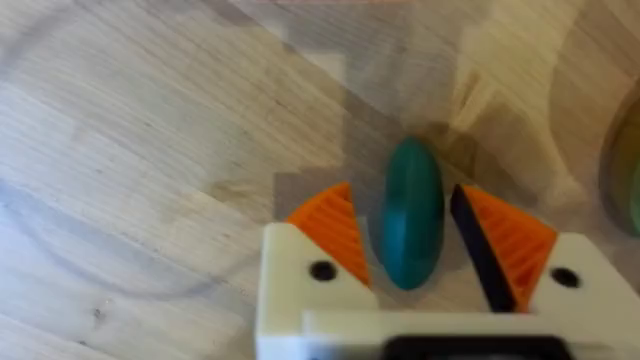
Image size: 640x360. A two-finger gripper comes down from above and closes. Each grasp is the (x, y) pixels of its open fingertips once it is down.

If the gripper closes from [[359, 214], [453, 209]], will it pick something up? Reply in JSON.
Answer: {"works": true}

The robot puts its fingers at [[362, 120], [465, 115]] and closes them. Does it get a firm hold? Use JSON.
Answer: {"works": false, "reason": "misses"}

